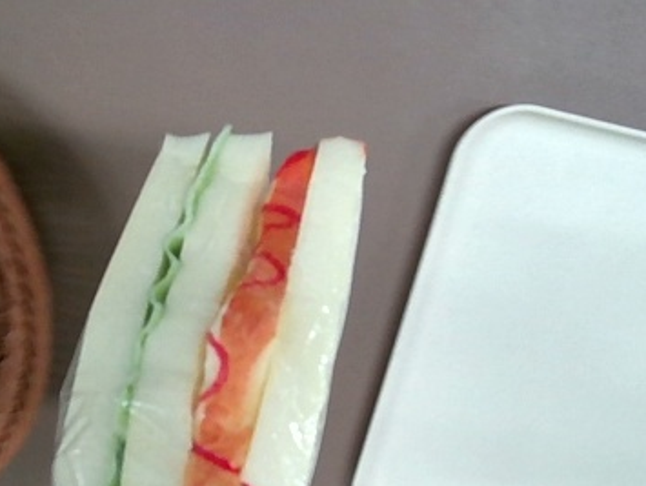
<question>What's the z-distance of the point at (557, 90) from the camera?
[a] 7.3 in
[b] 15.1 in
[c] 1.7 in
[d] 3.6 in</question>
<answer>b</answer>
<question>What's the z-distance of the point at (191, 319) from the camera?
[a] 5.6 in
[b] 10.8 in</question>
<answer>a</answer>
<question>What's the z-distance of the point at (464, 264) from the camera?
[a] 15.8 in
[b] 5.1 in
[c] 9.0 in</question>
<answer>a</answer>
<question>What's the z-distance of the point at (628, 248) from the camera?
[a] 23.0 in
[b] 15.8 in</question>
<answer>b</answer>
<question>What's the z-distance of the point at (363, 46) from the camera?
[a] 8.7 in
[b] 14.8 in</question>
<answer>b</answer>
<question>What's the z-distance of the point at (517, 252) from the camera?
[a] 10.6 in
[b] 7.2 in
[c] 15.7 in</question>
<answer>c</answer>
